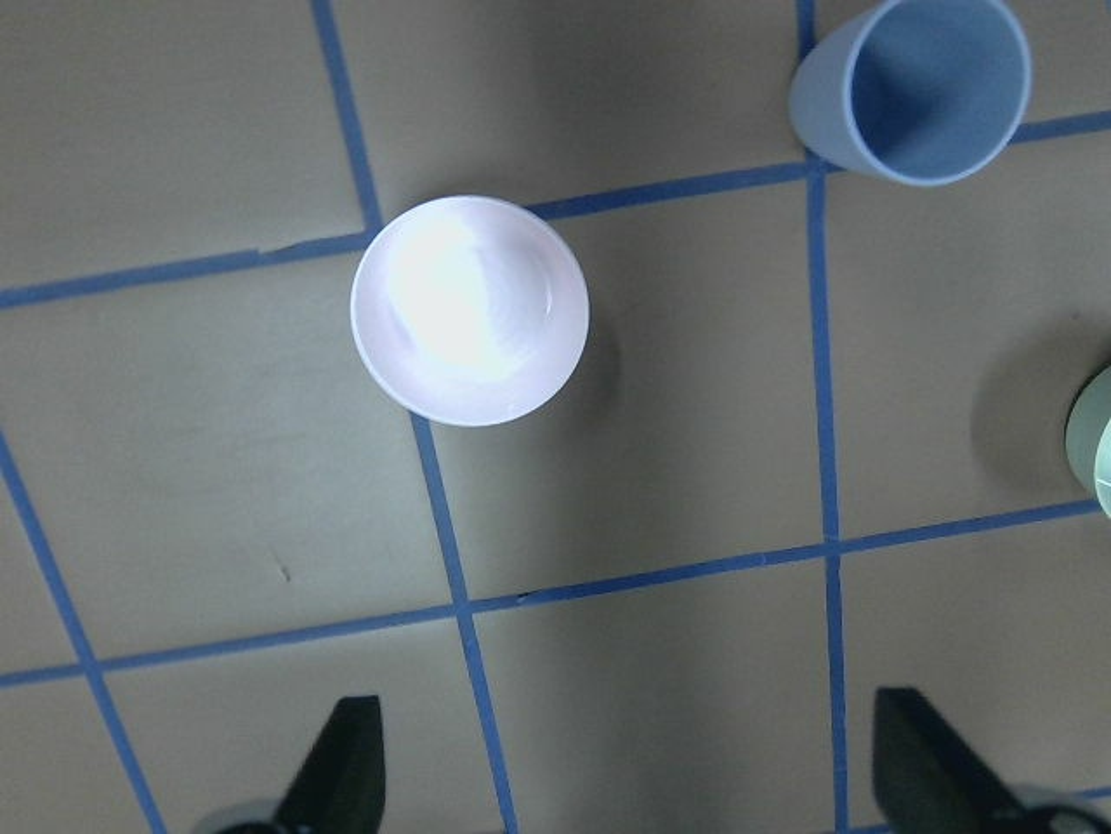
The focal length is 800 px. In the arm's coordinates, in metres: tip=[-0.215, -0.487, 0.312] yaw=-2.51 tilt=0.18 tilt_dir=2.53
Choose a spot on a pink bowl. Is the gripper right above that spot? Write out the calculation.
Pink bowl: pixel (469, 311)
Where the gripper would land: (554, 379)
Gap right in the image ≈ -0.045 m
Gap up in the image ≈ 0.033 m
Image right, in the arm's axes = (cos(yaw), sin(yaw)) = (cos(-2.51), sin(-2.51)) = (-0.807, -0.590)
Image up, in the arm's axes = (-sin(yaw), cos(yaw)) = (0.590, -0.807)
Move = gap right × image right + gap up × image up = -0.045 × (-0.807, -0.590) + 0.033 × (0.590, -0.807) = (0.056, 0.000) m
Target = tip + move = (-0.215, -0.487) + (0.056, 0.000) = (-0.159, -0.487) m
Distance to move = √(0.056² + 0.000²) = 0.056 m
Lined up (within 0.02 m)? 0.056 ≥ 0.02, so no
